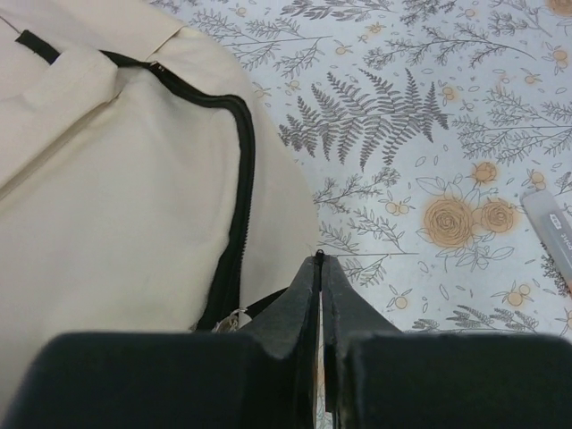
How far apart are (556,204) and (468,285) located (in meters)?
0.096

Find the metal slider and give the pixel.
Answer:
[229,319]

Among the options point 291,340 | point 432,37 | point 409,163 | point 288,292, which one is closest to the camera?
point 291,340

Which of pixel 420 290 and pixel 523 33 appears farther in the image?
pixel 523 33

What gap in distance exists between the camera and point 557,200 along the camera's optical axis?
11.86 inches

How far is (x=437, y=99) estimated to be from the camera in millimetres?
338

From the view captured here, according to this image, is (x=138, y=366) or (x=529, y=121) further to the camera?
(x=529, y=121)

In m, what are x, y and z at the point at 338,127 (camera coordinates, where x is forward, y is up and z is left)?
(0.339, 0.077, -0.047)

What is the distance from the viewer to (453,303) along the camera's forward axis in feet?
0.941

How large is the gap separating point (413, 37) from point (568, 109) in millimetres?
157

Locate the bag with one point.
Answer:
[74,197]

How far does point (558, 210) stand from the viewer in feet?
0.934

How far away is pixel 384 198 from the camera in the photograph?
0.316 metres

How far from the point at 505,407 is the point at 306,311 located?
0.064 metres

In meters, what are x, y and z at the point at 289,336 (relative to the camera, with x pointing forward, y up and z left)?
(0.075, -0.024, -0.001)

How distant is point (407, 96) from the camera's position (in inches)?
13.44

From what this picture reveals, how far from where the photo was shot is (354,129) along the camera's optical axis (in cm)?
33.7

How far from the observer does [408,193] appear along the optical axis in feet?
1.035

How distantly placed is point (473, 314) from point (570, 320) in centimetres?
7.5
